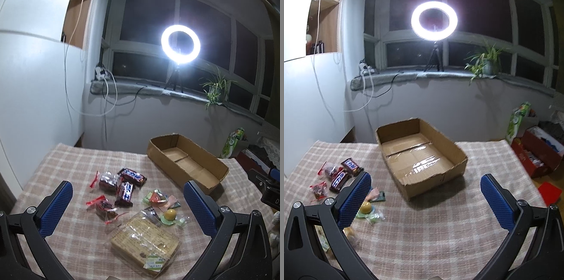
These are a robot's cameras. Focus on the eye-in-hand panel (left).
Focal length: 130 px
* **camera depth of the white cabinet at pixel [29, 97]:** 24.7 cm
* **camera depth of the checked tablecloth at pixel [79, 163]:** 36.4 cm
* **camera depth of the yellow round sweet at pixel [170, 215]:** 25.0 cm
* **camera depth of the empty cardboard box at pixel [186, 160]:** 46.7 cm
